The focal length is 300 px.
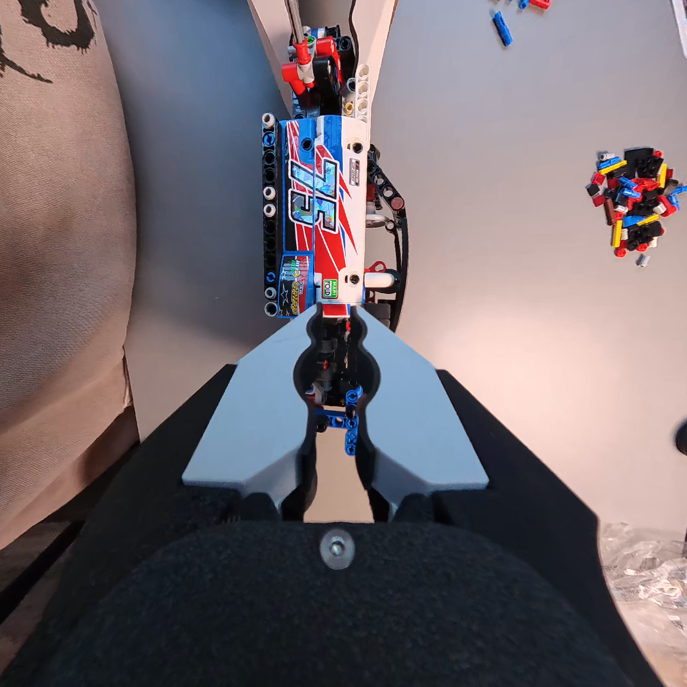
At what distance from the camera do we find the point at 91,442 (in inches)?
9.39

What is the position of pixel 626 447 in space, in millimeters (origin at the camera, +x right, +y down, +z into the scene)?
(300, 110, 330)

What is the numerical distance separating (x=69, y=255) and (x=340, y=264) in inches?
6.70

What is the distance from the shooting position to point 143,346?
26.5 cm

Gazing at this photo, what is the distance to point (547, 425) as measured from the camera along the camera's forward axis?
0.32 metres

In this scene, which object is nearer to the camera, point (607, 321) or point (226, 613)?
point (226, 613)

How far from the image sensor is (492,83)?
248 millimetres

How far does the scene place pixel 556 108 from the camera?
257 millimetres

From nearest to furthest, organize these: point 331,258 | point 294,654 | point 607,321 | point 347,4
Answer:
1. point 294,654
2. point 331,258
3. point 347,4
4. point 607,321

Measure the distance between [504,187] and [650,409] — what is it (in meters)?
0.28

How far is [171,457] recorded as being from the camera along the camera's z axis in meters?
0.07

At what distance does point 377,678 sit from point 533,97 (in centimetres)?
36.3

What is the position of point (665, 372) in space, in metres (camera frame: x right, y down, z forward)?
(0.328, 0.029, 0.316)

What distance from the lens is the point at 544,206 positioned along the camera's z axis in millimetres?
272

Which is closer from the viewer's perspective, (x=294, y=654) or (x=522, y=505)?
(x=294, y=654)

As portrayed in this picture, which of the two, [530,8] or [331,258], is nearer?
[331,258]

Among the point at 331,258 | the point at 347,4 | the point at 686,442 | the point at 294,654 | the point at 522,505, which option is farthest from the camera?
the point at 686,442

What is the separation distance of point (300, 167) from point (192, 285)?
0.529ft

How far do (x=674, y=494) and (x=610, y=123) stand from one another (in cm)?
39.3

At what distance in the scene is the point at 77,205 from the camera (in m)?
0.18

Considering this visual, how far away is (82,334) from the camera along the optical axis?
7.93 inches

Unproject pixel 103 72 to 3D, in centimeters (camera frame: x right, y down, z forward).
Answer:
(-16.4, -18.5, 19.9)

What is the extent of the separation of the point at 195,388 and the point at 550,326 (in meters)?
0.34
